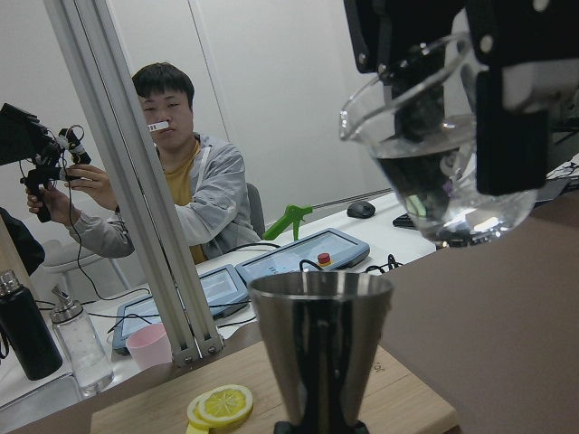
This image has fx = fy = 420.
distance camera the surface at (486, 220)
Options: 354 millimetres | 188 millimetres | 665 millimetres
188 millimetres
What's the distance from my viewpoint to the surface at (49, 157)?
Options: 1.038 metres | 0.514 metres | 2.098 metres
1.038 metres
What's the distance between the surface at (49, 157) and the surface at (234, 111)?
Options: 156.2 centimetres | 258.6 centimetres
156.2 centimetres
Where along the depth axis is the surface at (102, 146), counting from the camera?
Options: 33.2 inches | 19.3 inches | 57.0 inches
19.3 inches
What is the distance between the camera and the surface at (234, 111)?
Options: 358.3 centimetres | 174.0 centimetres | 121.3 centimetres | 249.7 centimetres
249.7 centimetres
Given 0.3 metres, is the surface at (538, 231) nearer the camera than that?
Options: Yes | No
No
